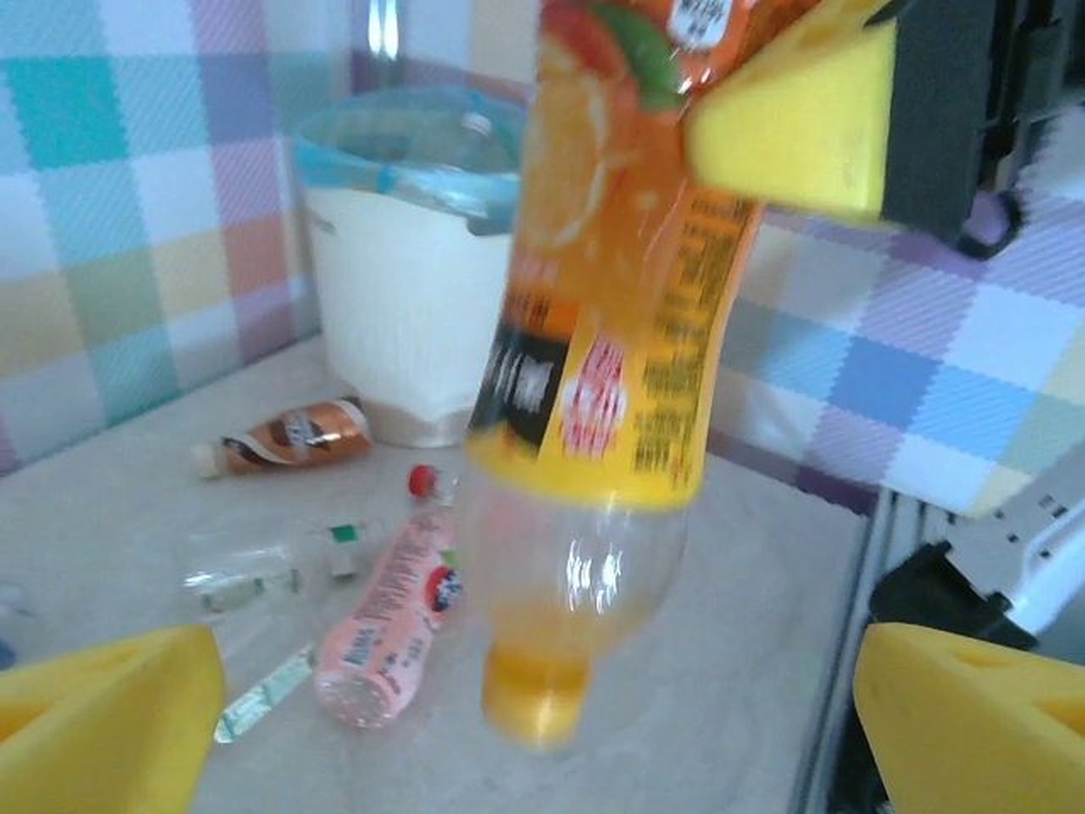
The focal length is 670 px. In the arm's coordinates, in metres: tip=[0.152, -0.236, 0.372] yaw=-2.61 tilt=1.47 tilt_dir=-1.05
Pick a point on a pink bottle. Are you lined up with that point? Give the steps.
Pink bottle: pixel (394, 628)
Spot straight below the gripper: below the image
Error right in the image ~ -0.061 m
Error up in the image ~ 0.246 m
Image right, in the arm's axes = (cos(yaw), sin(yaw)) = (cos(-2.61), sin(-2.61)) = (-0.862, -0.507)
Image up, in the arm's axes = (-sin(yaw), cos(yaw)) = (0.507, -0.862)
Move = error right * image right + error up * image up = -0.061 * (-0.862, -0.507) + 0.246 * (0.507, -0.862) = (0.177, -0.181) m
Goal = tip + move = (0.152, -0.236) + (0.177, -0.181) = (0.329, -0.417) m
Distance to move = sqrt(0.177**2 + (-0.181)**2) = 0.253 m
Lined up (within 0.02 m)? 0.253 >= 0.02, so no
